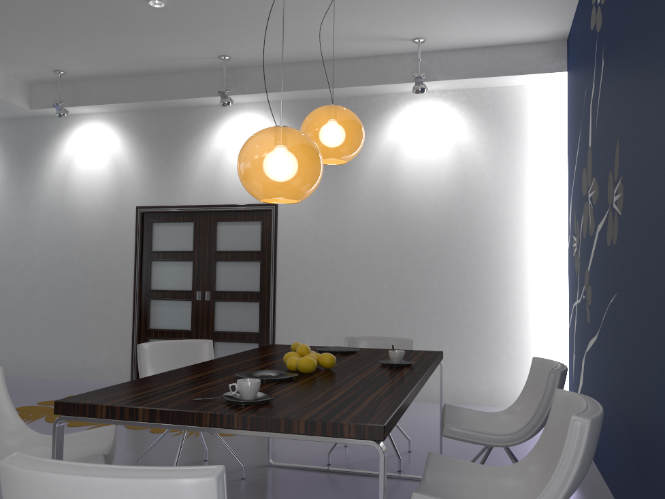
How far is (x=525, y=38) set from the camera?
222 inches

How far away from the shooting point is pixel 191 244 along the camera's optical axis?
6.92 m

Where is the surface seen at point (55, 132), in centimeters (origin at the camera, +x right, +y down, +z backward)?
(-341, -144, -745)

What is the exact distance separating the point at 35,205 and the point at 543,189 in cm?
594

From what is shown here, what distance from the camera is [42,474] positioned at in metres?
1.23

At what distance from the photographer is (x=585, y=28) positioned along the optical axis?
14.8 feet

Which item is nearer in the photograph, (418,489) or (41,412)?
(418,489)

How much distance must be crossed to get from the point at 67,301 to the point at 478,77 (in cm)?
534

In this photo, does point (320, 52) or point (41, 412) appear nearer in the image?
point (41, 412)

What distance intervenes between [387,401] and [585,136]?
3237 millimetres

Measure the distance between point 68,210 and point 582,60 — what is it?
5.88 metres

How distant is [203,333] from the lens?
681 cm

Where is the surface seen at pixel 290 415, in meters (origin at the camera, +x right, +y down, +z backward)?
(-0.13, 0.51, -1.85)

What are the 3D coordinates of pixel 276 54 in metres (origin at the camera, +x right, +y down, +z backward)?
(-0.56, -1.98, -6.12)

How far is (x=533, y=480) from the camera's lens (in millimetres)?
2146

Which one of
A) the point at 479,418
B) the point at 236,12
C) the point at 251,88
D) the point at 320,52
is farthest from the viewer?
the point at 251,88

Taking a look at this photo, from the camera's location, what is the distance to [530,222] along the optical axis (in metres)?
5.94

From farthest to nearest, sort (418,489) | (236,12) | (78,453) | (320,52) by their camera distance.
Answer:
(320,52) → (236,12) → (78,453) → (418,489)

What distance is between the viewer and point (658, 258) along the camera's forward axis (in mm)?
2486

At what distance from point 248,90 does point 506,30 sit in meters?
2.68

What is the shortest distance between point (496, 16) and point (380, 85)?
1.35 metres

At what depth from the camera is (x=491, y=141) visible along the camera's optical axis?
6.08 m

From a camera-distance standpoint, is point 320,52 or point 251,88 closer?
point 320,52
